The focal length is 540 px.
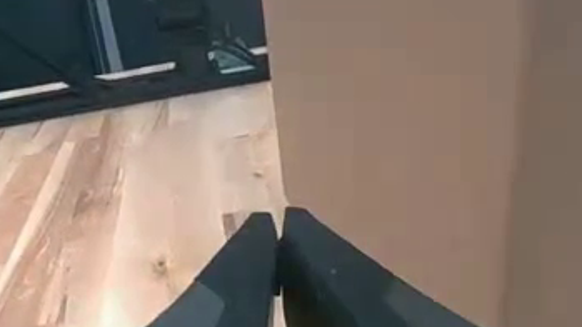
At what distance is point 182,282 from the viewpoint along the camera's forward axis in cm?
37.0

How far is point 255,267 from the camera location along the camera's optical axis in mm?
78

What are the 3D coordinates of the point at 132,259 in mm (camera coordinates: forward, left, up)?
(400, 120, -72)

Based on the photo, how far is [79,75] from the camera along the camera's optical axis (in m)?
0.73

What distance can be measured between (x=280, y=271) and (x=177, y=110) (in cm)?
60.5

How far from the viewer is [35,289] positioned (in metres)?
0.38

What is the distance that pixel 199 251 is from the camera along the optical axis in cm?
40.4

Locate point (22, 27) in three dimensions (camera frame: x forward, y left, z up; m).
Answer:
(0.724, 0.384, 0.194)

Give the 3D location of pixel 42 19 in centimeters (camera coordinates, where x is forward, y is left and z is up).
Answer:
(73.3, 35.8, 20.8)

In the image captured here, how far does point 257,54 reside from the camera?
29.88 inches

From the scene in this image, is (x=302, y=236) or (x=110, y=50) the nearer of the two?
(x=302, y=236)

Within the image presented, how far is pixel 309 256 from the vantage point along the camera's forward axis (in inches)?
3.32

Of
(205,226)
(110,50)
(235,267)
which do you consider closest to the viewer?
(235,267)

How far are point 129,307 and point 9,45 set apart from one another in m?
0.54

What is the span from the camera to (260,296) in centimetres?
6.9

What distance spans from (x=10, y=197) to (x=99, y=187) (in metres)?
0.09

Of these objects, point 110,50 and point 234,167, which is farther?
point 110,50

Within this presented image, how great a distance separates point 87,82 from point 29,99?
88mm

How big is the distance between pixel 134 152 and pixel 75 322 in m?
0.26

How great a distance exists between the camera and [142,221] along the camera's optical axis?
44.8cm

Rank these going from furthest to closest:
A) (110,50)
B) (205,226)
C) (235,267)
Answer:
1. (110,50)
2. (205,226)
3. (235,267)

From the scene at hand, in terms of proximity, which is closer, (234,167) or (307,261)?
(307,261)

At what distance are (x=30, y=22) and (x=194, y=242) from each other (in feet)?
1.66
